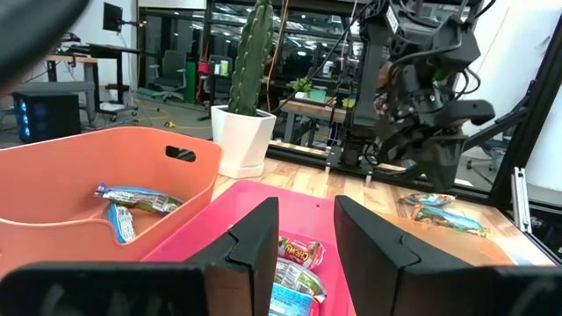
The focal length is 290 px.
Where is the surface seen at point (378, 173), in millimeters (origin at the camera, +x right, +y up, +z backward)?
(267, -36, -792)

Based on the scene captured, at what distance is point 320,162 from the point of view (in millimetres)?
835

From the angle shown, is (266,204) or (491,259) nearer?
(266,204)

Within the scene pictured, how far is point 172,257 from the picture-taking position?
1.000 ft

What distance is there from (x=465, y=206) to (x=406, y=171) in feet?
0.558

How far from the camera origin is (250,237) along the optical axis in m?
0.071

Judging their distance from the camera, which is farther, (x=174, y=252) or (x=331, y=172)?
(x=331, y=172)

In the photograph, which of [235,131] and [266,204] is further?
[235,131]

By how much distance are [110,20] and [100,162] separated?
4.420 m

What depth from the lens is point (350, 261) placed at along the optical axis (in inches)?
3.42

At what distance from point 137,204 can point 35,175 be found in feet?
0.408

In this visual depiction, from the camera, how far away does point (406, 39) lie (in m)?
0.504

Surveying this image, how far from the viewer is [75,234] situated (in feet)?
0.706

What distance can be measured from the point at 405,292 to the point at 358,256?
0.077 ft

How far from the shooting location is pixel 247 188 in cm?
47.0

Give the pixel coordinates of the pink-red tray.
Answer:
(297, 213)

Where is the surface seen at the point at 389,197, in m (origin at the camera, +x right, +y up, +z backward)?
(0.264, -0.091, -0.704)

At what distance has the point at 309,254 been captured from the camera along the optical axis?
38.5cm
